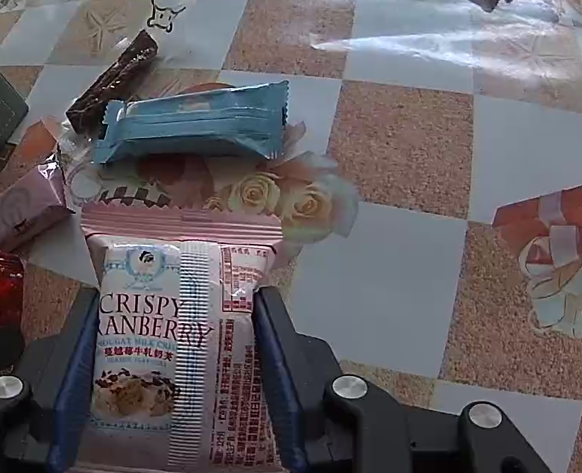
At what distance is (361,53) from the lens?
0.216 metres

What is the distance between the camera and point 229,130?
0.195 metres

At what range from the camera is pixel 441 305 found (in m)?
0.169

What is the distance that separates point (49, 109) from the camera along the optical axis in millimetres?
239

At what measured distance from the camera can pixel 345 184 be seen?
192mm

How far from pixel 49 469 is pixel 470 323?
149 millimetres

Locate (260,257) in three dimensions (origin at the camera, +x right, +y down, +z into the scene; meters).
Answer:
(-0.008, 0.006, 0.127)

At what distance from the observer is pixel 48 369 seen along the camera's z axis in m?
0.076

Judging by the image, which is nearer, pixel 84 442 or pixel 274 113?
pixel 84 442

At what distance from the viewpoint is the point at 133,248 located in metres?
0.113

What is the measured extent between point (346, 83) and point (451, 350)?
0.129m

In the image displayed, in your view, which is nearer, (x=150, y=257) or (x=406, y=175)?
(x=150, y=257)

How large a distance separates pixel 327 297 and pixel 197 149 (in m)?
0.088

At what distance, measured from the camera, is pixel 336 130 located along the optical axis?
20.3cm

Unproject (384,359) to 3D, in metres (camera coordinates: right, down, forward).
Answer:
(0.036, 0.045, 0.165)

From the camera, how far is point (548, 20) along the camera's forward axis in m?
0.207

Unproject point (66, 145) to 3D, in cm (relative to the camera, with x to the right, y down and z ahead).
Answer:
(-12.1, -4.9, 22.5)

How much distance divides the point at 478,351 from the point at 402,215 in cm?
6.2

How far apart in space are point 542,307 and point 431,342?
0.158ft

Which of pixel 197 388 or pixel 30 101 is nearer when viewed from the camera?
pixel 197 388

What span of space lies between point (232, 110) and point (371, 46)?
0.267 ft

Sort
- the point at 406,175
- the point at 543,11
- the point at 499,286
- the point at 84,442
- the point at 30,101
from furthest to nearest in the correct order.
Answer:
the point at 30,101, the point at 543,11, the point at 406,175, the point at 499,286, the point at 84,442

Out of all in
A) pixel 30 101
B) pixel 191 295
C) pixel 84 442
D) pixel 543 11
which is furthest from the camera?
pixel 30 101
